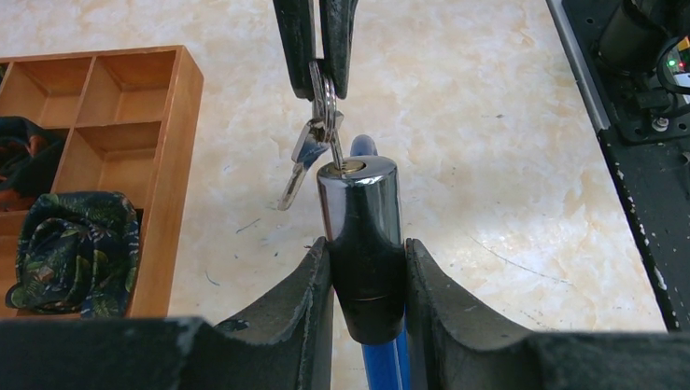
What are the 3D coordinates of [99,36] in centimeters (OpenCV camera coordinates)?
(-29.0, -18.8, 49.5)

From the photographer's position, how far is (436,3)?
0.459 meters

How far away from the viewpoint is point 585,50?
0.399 meters

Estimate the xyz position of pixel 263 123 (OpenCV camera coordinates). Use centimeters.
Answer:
(-8.1, -7.2, 41.5)

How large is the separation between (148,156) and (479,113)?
0.329 meters

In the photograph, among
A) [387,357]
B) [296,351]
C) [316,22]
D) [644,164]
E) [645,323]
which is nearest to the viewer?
[296,351]

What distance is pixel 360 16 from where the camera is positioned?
1.520 ft

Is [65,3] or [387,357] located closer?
[387,357]

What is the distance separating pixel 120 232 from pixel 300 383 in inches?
12.19

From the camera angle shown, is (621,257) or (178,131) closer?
(621,257)

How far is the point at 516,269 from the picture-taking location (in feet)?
1.065

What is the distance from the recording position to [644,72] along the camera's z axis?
364 mm

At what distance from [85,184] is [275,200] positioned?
0.175 m

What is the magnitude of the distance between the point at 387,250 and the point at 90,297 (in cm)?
27.1

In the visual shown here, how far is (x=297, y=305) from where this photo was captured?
0.283 feet

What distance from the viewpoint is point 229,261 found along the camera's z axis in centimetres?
35.7

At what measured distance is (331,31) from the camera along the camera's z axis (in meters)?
0.102

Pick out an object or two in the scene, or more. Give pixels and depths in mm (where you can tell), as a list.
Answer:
- spare key (296, 170)
- lock (359, 226): 115 mm
